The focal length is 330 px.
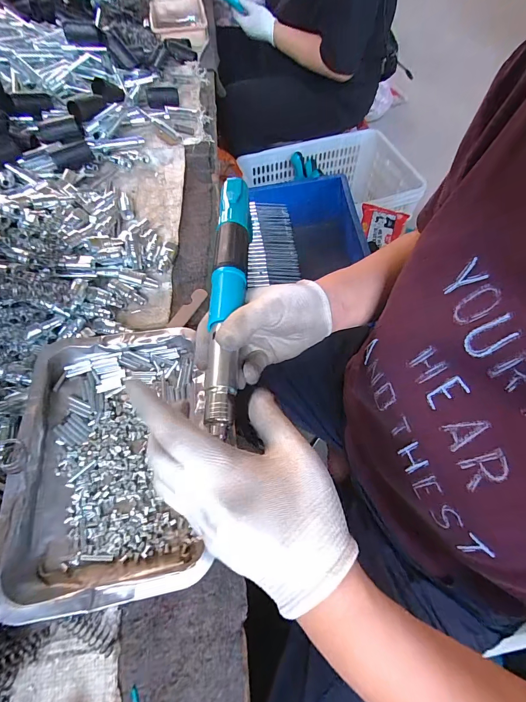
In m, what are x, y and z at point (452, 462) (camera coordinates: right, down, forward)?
(0.136, 0.079, 0.239)

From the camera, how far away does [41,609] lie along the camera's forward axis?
0.903ft

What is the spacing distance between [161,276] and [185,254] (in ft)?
0.179

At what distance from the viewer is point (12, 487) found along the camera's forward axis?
1.031 ft

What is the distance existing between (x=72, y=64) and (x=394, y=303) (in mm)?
783

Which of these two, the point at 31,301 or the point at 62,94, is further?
the point at 62,94

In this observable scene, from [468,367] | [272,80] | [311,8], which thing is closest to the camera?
[468,367]

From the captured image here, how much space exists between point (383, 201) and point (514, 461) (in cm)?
93.1

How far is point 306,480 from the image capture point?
0.662 feet

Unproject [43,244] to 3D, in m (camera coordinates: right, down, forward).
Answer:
(-0.283, -0.139, 0.430)

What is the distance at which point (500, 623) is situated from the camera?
1.335 ft

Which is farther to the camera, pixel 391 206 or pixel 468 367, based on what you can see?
pixel 391 206

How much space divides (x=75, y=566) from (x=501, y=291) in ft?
1.329

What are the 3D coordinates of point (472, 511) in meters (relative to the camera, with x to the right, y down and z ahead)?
(0.145, 0.109, 0.230)

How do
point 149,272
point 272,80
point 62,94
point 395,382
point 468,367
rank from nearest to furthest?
point 468,367 → point 395,382 → point 149,272 → point 62,94 → point 272,80

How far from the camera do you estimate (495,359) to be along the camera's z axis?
0.209m

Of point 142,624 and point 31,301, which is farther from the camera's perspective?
point 31,301

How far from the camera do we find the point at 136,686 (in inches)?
11.10

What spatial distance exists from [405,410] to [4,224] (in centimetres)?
51.6

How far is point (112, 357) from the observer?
0.408 m

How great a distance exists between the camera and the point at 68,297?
423mm

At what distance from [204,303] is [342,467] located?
1.188 ft

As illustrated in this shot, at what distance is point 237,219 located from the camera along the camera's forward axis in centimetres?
33.1
